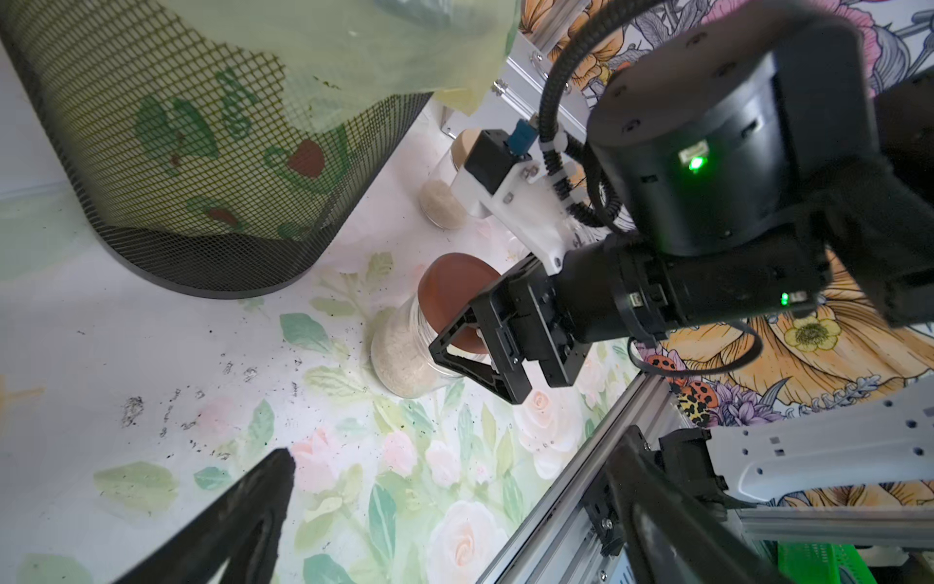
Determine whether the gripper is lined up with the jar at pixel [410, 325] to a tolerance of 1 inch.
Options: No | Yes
No
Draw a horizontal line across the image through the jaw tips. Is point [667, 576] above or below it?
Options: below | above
below
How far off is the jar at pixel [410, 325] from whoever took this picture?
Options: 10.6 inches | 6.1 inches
10.6 inches
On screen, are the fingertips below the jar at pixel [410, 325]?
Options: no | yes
yes
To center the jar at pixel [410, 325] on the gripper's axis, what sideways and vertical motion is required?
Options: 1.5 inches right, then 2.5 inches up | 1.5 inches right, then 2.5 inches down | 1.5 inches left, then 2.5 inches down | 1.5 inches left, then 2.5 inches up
1.5 inches left, then 2.5 inches down
